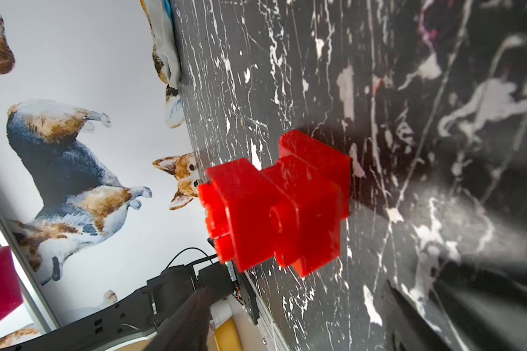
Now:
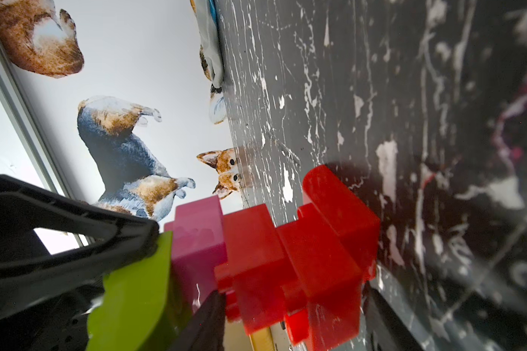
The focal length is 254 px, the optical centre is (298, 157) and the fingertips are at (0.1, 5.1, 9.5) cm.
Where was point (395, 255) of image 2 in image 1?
[357, 170]
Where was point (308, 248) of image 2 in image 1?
[290, 176]
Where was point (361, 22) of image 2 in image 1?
out of view
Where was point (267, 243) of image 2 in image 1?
[254, 180]
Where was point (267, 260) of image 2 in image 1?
[257, 190]
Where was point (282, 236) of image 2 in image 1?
[266, 175]
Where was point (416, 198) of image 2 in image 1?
[370, 107]
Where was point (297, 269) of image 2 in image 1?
[283, 191]
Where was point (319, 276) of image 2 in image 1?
[304, 193]
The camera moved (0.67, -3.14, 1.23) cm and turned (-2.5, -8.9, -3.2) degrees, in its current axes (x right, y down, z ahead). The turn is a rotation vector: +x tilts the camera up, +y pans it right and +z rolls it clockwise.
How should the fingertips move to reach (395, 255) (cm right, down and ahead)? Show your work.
Same point in image 1: (357, 170)
Lens distortion: small
With the camera's turn undone = (357, 170) rotated by (2.5, 8.9, 3.2) degrees = (400, 164)
Shift in y = 164 - 255 = -91 px
Pixels from centre = 164 - 157 = 7 px
Depth = (focal length × move down - pixels from centre × move ahead) / shift = (254 × (-3.14) - 7 × 1.23) / (-91) = (-797.56 - 8.61) / (-91) = -806.17 / (-91) = 8.9 cm
Right of the camera ≈ 3.4 cm
Down from the camera ≈ 3.2 cm
Offset = (right, down, depth) - fingertips = (3.4, 3.2, 8.9) - (0.1, 5.1, 9.5) = (3.3, -1.9, -0.6) cm
Between the fingers? no
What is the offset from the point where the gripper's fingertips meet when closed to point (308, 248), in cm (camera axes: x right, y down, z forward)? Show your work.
Same point in image 1: (290, 176)
Lens distortion: small
With the camera's turn undone = (290, 176) rotated by (2.5, 8.9, 3.2) degrees = (329, 166)
Shift in y = 166 - 248 = -82 px
Pixels from centre = 166 - 157 = 9 px
Depth = (focal length × move down - pixels from centre × move ahead) / shift = (254 × (-3.14) - 9 × 1.23) / (-82) = (-797.56 - 11.07) / (-82) = -808.63 / (-82) = 9.9 cm
Right of the camera ≈ 0.4 cm
Down from the camera ≈ 3.3 cm
Offset = (right, down, depth) - fingertips = (0.4, 3.3, 9.9) - (0.1, 5.1, 9.5) = (0.3, -1.8, 0.4) cm
Between the fingers? maybe
